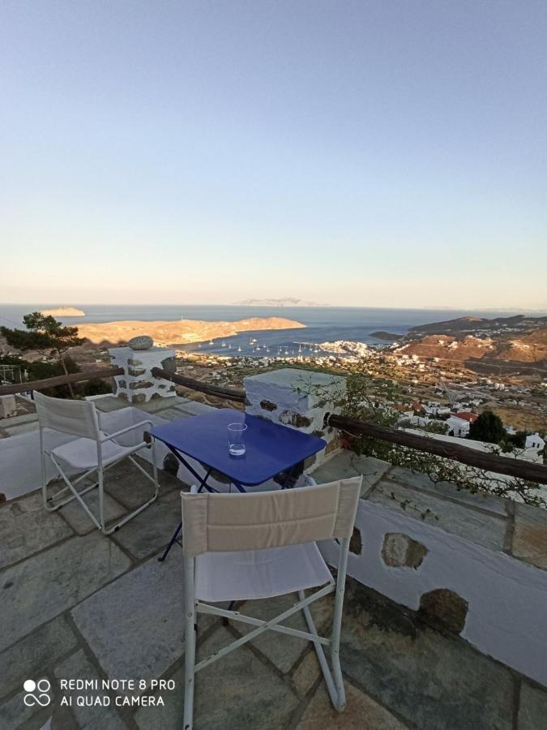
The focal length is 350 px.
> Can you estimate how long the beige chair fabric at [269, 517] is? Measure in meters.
My estimate is 0.497 m.
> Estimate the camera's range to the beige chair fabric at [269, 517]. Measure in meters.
The beige chair fabric at [269, 517] sits about 0.989 m away.
